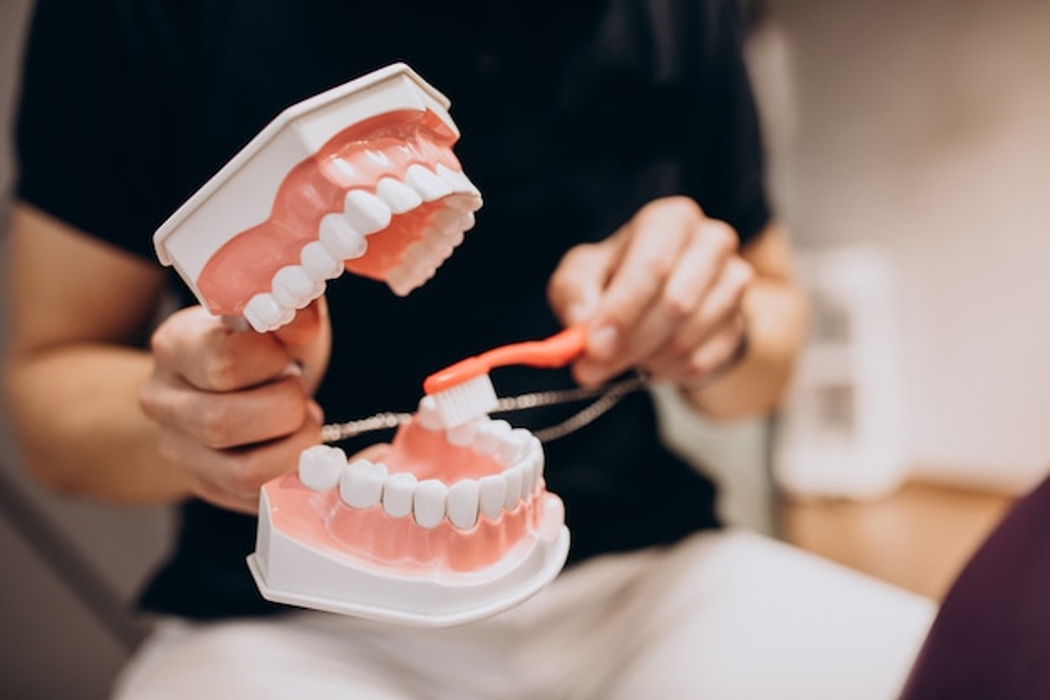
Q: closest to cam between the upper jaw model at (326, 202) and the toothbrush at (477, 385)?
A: The upper jaw model.
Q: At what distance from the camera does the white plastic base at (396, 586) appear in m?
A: 0.464 m.
